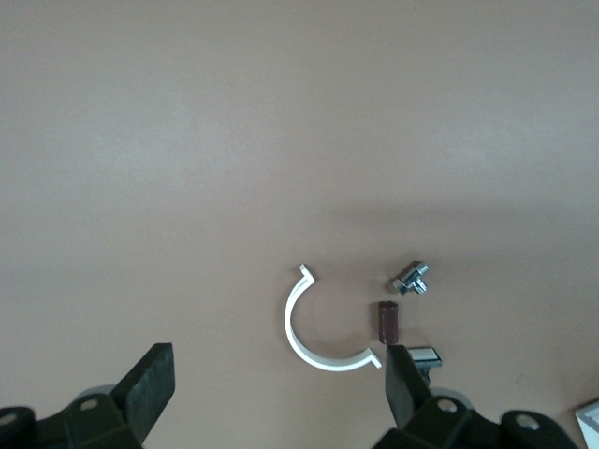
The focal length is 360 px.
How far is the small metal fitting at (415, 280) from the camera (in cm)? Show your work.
True size ≈ 5.5 cm
Opposite edges: (402, 294), (428, 268)
Size in pixels = sqrt((428 - 402)^2 + (294 - 268)^2) = 37 px
Distance = focal length * true size / size in pixels = 360 * 5.5 / 37 = 53.5 cm
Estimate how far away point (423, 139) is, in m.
0.536
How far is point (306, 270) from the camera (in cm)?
54.5
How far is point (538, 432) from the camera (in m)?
0.093
